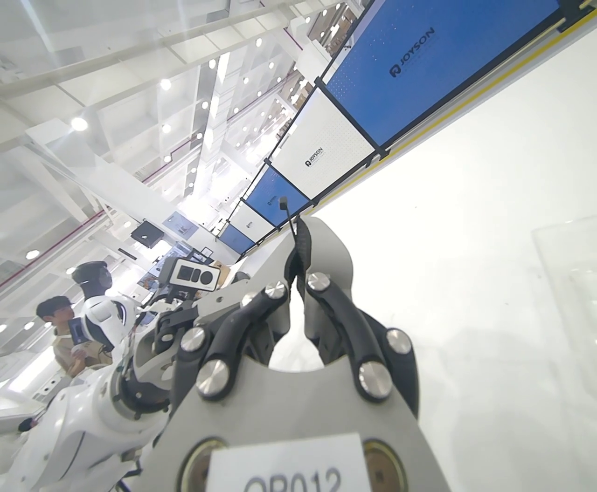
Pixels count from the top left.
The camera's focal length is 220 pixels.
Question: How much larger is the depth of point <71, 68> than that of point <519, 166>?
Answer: 3.98 m

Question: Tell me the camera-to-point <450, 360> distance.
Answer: 0.16 m

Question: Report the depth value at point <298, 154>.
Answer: 2.86 m

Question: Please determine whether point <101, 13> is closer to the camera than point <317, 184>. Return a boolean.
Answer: False

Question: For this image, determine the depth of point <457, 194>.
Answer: 0.27 m

